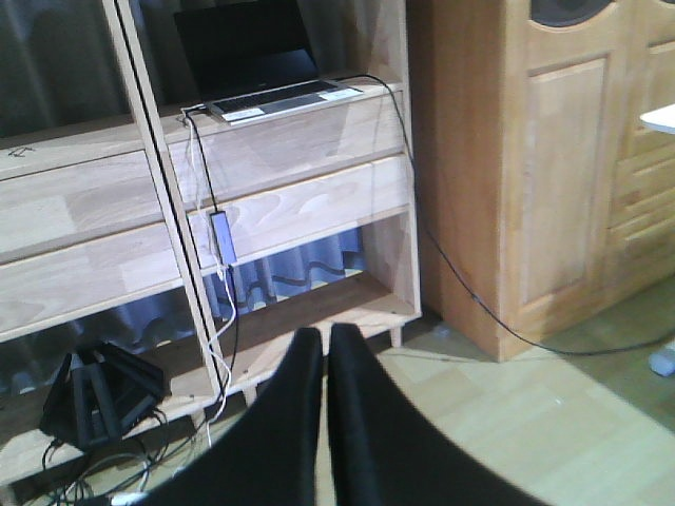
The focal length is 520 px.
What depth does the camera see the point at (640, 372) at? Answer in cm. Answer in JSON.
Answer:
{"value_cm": 136}
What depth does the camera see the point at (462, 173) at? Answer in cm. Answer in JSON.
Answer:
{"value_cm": 133}
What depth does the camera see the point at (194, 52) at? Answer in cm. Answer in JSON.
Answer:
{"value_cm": 120}
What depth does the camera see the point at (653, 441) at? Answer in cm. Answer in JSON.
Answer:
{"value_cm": 117}
